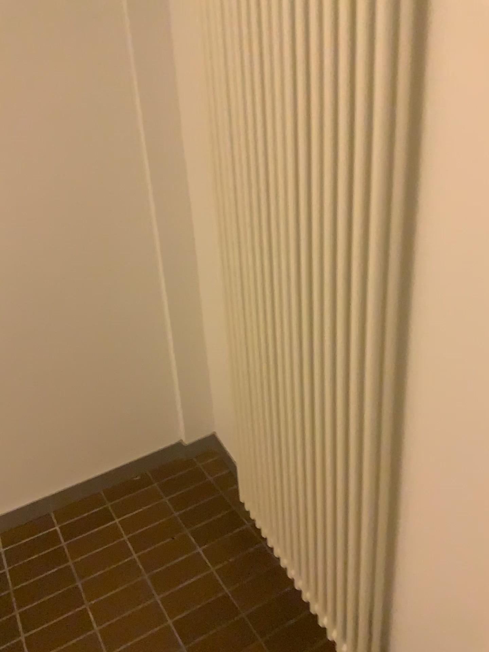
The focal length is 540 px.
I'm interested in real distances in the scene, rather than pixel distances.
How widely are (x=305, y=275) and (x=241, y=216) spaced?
323 millimetres

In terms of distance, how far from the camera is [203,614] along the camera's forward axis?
1.71 metres

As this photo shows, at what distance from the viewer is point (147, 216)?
6.59 feet

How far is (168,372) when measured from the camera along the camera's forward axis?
227 centimetres

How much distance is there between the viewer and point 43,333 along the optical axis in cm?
196

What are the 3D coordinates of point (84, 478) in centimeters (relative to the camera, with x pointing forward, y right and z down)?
(225, -66, 66)

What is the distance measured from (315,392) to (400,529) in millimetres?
343

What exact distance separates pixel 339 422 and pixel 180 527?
1.15 metres

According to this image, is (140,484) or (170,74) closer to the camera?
(170,74)

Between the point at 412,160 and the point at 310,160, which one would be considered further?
the point at 310,160

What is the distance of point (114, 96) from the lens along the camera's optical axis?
1819 millimetres

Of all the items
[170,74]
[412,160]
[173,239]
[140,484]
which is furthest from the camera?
[140,484]

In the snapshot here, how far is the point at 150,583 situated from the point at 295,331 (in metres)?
1.13

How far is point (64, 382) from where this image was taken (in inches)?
81.1

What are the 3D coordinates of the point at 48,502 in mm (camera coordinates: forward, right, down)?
(2188, -786, 737)

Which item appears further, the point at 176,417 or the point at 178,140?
the point at 176,417

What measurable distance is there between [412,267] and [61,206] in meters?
1.31

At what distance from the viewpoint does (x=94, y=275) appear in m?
1.99

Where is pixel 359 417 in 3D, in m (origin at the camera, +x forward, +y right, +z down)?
(1.08, 0.23, 0.20)

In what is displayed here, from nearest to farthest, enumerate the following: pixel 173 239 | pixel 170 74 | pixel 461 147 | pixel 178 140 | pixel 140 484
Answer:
pixel 461 147 < pixel 170 74 < pixel 178 140 < pixel 173 239 < pixel 140 484

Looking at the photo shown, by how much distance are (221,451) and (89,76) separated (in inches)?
62.4

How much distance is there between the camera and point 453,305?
882mm

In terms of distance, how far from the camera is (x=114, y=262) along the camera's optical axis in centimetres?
202
